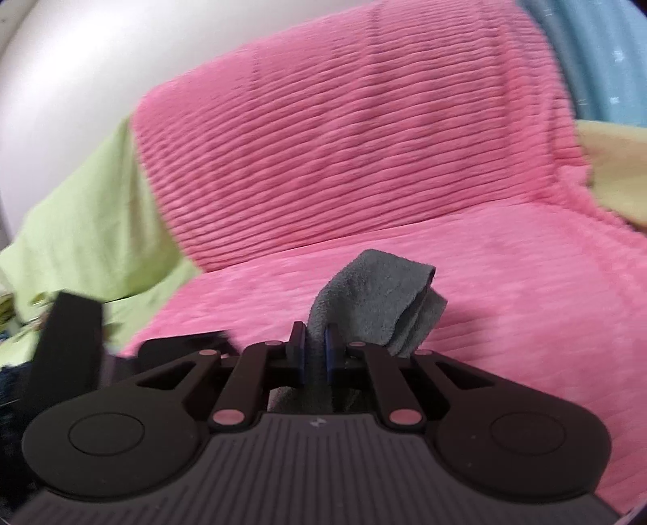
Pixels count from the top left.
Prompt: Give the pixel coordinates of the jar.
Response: jar not found

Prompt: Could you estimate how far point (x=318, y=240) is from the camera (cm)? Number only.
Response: 52.5

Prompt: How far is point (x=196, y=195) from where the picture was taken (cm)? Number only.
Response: 53.9

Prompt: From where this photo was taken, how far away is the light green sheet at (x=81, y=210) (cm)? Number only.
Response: 69.8

